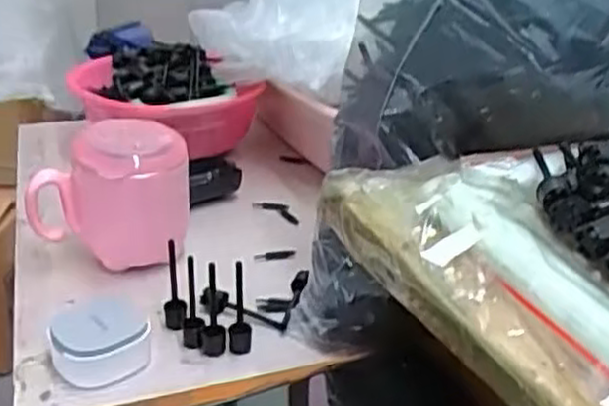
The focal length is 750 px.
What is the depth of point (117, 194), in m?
0.53
